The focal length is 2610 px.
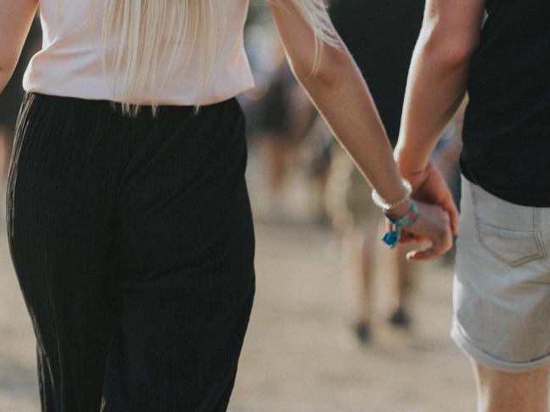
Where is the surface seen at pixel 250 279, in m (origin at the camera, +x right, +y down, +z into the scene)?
(-0.05, 0.14, 4.91)

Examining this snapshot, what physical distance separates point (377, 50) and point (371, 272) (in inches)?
115

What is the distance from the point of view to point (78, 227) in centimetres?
469

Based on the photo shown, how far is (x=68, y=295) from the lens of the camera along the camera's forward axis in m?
4.76

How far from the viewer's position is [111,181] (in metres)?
4.68

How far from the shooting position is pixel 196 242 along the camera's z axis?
15.6 feet

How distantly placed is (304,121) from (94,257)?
3168 cm

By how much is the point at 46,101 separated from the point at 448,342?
10.8 metres

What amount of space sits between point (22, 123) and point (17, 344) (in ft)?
30.2

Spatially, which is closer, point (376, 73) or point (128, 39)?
point (128, 39)

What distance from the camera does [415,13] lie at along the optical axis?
12.7 m

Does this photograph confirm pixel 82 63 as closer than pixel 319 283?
Yes

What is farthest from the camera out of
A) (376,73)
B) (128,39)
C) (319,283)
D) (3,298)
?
(319,283)

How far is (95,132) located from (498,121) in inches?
39.8

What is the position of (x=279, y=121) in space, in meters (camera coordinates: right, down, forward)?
(0.05, -1.03, 31.72)

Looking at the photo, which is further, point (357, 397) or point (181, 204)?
point (357, 397)

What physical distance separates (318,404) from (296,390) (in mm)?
574

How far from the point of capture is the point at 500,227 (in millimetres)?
5374

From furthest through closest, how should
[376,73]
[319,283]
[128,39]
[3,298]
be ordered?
1. [319,283]
2. [3,298]
3. [376,73]
4. [128,39]

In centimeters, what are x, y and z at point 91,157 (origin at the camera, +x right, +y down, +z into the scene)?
(-33, -9, 467)

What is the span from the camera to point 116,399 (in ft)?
15.5

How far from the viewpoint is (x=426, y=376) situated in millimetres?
13449

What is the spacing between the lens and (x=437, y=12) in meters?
5.39
